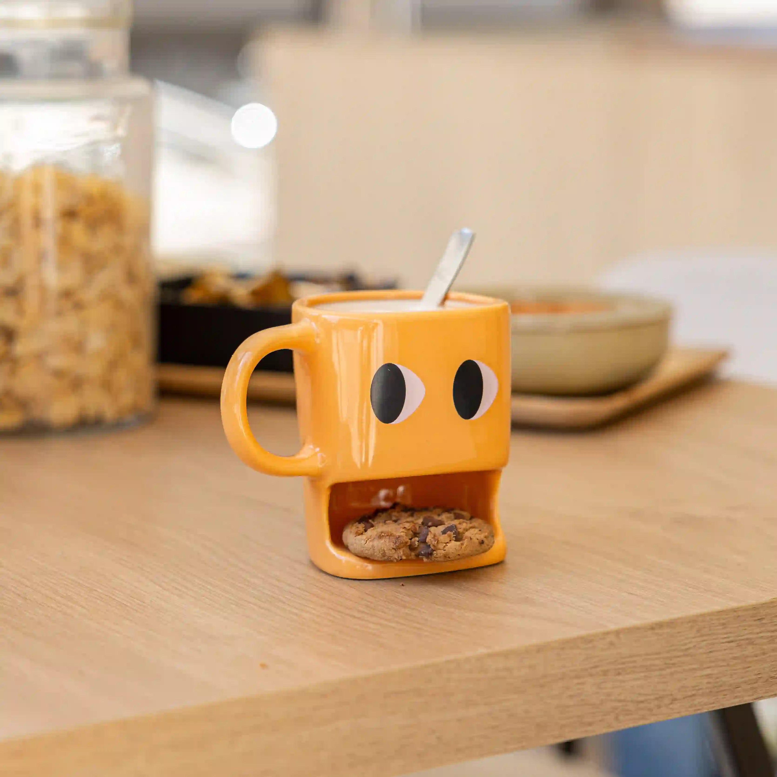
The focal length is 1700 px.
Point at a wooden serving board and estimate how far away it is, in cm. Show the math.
Location: (522, 406)
Endpoints: (161, 387), (705, 375)
Size in pixels = sqrt((705 - 161)**2 + (387 - 375)**2) = 544 px
True size ~ 33.8 cm
Distance from the camera = focal length * true size / size in pixels = 1700 * 33.8 / 544 = 105.6 cm
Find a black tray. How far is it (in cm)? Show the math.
Location: (224, 325)
Endpoints: (159, 334), (395, 287)
Size in pixels = sqrt((395 - 159)**2 + (334 - 287)**2) = 241 px
True size ~ 15.3 cm
Distance from the camera = focal length * true size / size in pixels = 1700 * 15.3 / 241 = 107.9 cm
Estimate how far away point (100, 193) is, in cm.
96.8
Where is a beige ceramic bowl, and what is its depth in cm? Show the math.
Location: (584, 339)
Endpoints: (513, 347), (668, 333)
Size in pixels = sqrt((668 - 513)**2 + (347 - 333)**2) = 156 px
True size ~ 9.3 cm
Distance from the camera = focal length * true size / size in pixels = 1700 * 9.3 / 156 = 101.3 cm
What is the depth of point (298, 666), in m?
0.65
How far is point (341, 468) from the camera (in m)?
0.72
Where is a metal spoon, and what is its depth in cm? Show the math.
Location: (447, 269)
Endpoints: (426, 309), (468, 229)
Size in pixels = sqrt((468 - 426)**2 + (309 - 229)**2) = 90 px
True size ~ 4.0 cm
Distance from the camera = focal length * true size / size in pixels = 1700 * 4.0 / 90 = 75.6 cm
